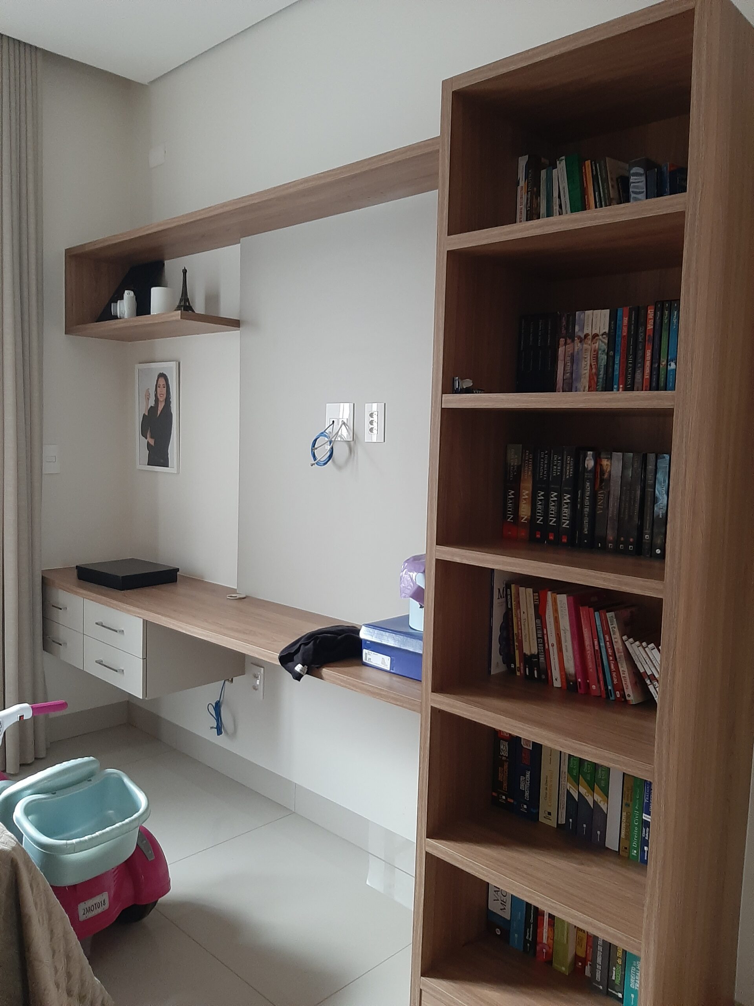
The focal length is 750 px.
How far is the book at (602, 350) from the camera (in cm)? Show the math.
Edges: (605, 309), (601, 391)
Real size ≈ 18.6 cm
Apparent size = √((605 - 601)² + (391 - 309)²) = 82 px
Distance from the camera = focal length × real size / apparent size = 750 × 18.6 / 82 = 170.1 cm
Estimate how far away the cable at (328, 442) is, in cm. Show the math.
Edges: (334, 419), (315, 466)
Real size ≈ 16.8 cm
Apparent size = √((334 - 315)² + (466 - 419)²) = 51 px
Distance from the camera = focal length × real size / apparent size = 750 × 16.8 / 51 = 247.1 cm
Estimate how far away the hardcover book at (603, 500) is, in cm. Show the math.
Edges: (604, 451), (598, 549)
Real size ≈ 22.2 cm
Apparent size = √((604 - 598)² + (549 - 451)²) = 98 px
Distance from the camera = focal length × real size / apparent size = 750 × 22.2 / 98 = 169.9 cm
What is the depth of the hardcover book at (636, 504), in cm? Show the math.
Edges: (637, 452), (632, 555)
Real size ≈ 22.8 cm
Apparent size = √((637 - 632)² + (555 - 452)²) = 103 px
Distance from the camera = focal length × real size / apparent size = 750 × 22.8 / 103 = 166.0 cm
